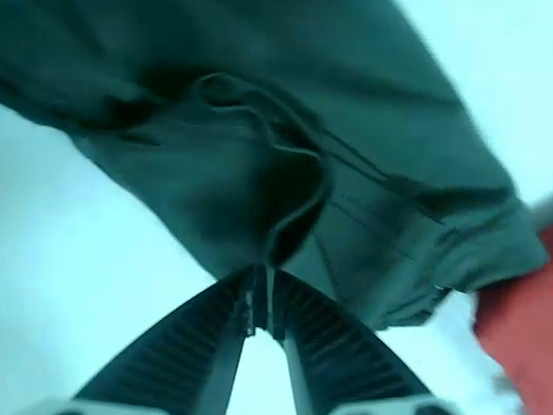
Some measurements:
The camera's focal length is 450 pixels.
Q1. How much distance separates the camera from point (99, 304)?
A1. 8.1 in

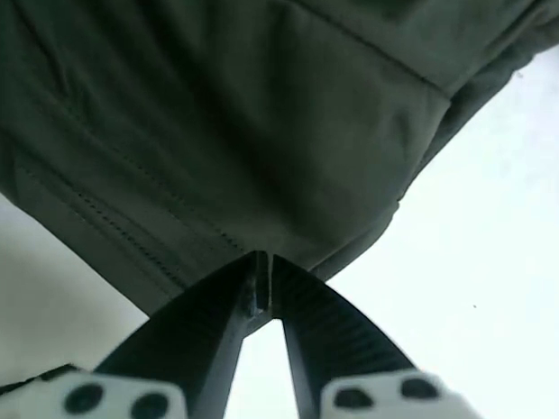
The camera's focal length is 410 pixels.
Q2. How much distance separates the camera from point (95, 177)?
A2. 5.2 in

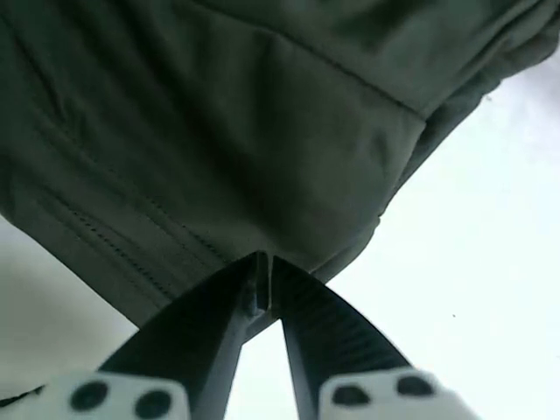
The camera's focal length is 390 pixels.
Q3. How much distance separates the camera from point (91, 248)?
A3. 5.5 in

